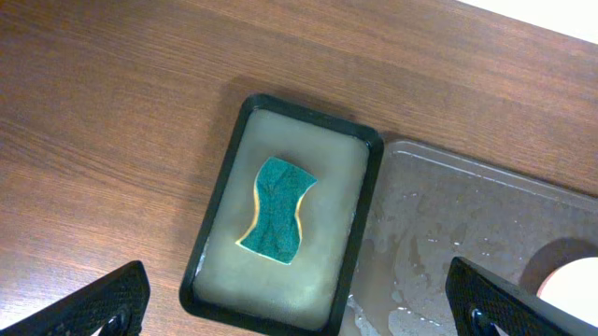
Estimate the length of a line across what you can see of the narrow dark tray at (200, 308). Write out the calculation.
Actual span ≈ 19.5 cm
Edges: (210, 199), (360, 244)
Apparent span = √((360 − 210)² + (244 − 199)²) = 157 px
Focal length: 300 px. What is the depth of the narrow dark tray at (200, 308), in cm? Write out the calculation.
Depth = focal length × actual span ÷ apparent span = 300 × 19.5 ÷ 157 = 37.3 cm
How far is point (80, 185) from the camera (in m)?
0.372
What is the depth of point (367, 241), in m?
0.401
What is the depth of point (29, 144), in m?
0.374
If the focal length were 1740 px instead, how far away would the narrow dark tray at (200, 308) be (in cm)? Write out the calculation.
Depth = focal length × actual span ÷ apparent span = 1740 × 19.5 ÷ 157 = 216.1 cm
